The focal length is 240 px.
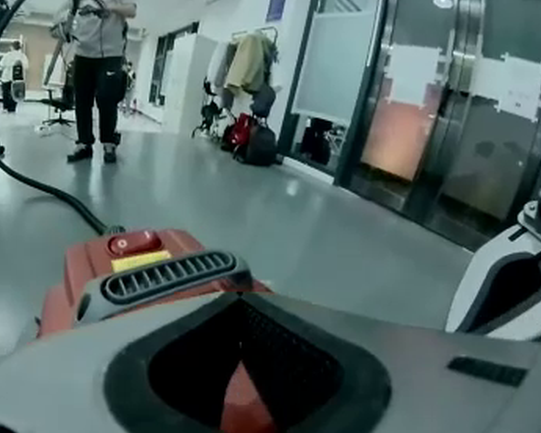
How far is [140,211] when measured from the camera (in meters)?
1.076

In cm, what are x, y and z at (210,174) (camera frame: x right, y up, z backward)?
(-49.5, 34.3, -188.8)

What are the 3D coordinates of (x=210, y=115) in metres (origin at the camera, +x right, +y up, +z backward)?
(-0.818, 1.413, -3.000)

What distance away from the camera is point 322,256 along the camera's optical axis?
1.186 m

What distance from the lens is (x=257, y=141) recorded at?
2.492 meters

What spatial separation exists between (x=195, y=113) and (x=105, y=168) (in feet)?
8.172

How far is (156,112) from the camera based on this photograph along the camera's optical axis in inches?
211.64

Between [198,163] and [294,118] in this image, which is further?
[294,118]

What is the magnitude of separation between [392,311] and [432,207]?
5.016ft

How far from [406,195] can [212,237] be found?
6.362 feet

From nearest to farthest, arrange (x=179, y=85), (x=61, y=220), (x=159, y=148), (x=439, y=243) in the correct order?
(x=61, y=220) → (x=439, y=243) → (x=159, y=148) → (x=179, y=85)

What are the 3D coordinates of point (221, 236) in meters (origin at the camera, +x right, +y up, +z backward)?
(-0.228, -0.096, -1.101)

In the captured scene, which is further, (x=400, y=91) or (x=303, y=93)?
(x=303, y=93)

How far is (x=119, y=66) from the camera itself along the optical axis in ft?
4.203

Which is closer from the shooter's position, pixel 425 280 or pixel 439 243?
pixel 425 280

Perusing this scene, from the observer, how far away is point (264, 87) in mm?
2321

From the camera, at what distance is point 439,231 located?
77.55 inches

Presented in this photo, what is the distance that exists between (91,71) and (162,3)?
410.8 cm

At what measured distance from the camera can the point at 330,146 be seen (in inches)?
106.27

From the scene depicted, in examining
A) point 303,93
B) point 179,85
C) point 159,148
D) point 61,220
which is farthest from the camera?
point 179,85

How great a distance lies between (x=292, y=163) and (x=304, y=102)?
2.638ft

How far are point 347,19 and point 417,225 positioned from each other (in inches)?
92.20

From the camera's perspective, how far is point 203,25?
137.58 inches
